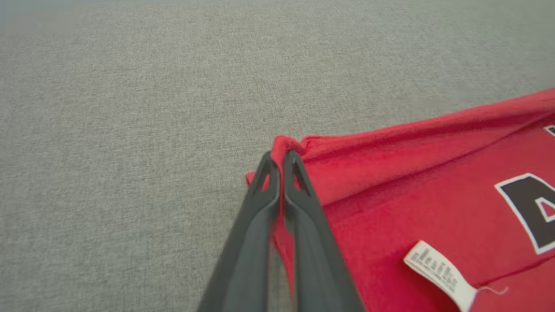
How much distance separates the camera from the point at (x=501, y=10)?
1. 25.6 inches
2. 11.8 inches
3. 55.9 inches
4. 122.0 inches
2. 11.8 inches
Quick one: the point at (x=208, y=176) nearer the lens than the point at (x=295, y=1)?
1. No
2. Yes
2. Yes
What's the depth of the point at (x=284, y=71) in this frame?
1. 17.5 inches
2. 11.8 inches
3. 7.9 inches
3. 7.9 inches
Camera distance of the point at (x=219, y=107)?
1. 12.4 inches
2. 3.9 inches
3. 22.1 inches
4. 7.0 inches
4. 7.0 inches
